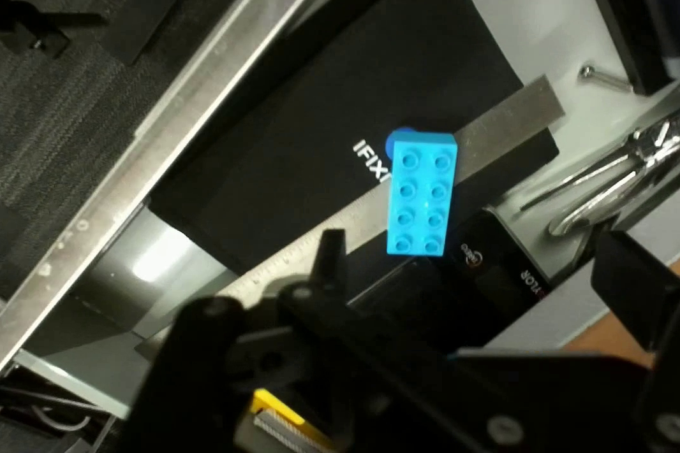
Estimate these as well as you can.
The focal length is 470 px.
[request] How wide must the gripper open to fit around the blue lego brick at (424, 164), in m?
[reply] 0.030 meters.
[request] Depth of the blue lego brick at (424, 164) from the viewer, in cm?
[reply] 22.5 centimeters.
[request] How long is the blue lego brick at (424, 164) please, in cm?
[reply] 6.3 centimeters.
